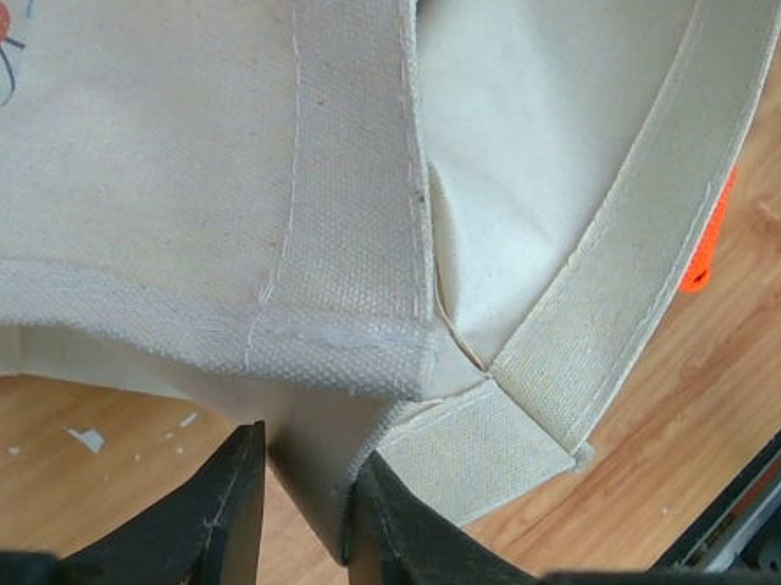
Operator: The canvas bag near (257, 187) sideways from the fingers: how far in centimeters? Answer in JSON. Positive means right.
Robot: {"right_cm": -0.8}
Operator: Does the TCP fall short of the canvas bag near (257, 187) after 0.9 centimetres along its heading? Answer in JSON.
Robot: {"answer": true}
